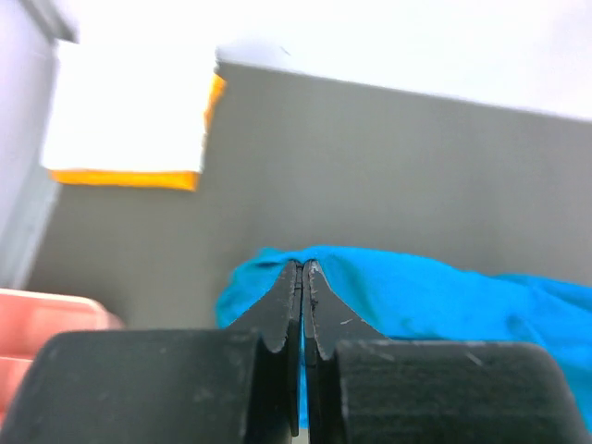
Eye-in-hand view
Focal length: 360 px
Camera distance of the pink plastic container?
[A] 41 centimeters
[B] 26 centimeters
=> [A] 41 centimeters
